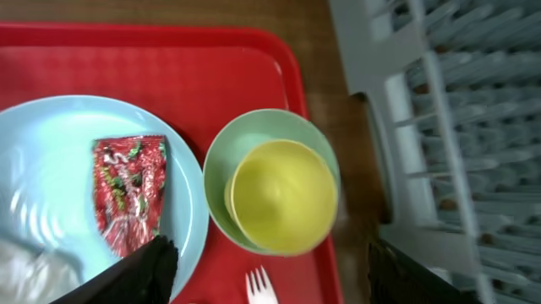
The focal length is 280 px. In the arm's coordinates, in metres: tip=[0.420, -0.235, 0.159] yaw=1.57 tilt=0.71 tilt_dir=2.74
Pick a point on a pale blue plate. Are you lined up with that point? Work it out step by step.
Pale blue plate: at (51, 160)
Where the gripper would land if lowered straight down: (218, 225)
Error right in the picture ≈ -0.128 m
Error up in the picture ≈ 0.048 m
Picture right, in the arm's axes = (cos(yaw), sin(yaw)) = (cos(1.57), sin(1.57)) = (0.001, 1.000)
Picture up, in the arm's axes = (-sin(yaw), cos(yaw)) = (-1.000, 0.001)
Move = error right × picture right + error up × picture up = -0.128 × (0.001, 1.000) + 0.048 × (-1.000, 0.001) = (-0.048, -0.128) m
Target = tip + move = (0.420, -0.235) + (-0.048, -0.128) = (0.372, -0.363) m
Length of the move = √((-0.048)² + (-0.128)²) = 0.137 m
Lined up (within 0.02 m)? 0.137 ≥ 0.02, so no
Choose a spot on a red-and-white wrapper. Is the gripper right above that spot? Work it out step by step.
Red-and-white wrapper: at (127, 194)
Where the gripper would land if lowered straight down: (218, 225)
Error right in the picture ≈ -0.069 m
Error up in the picture ≈ 0.023 m
Picture right, in the arm's axes = (cos(yaw), sin(yaw)) = (cos(1.57), sin(1.57)) = (0.001, 1.000)
Picture up, in the arm's axes = (-sin(yaw), cos(yaw)) = (-1.000, 0.001)
Move = error right × picture right + error up × picture up = -0.069 × (0.001, 1.000) + 0.023 × (-1.000, 0.001) = (-0.023, -0.069) m
Target = tip + move = (0.420, -0.235) + (-0.023, -0.069) = (0.397, -0.304) m
Length of the move = √((-0.023)² + (-0.069)²) = 0.073 m
Lined up (within 0.02 m)? 0.073 ≥ 0.02, so no
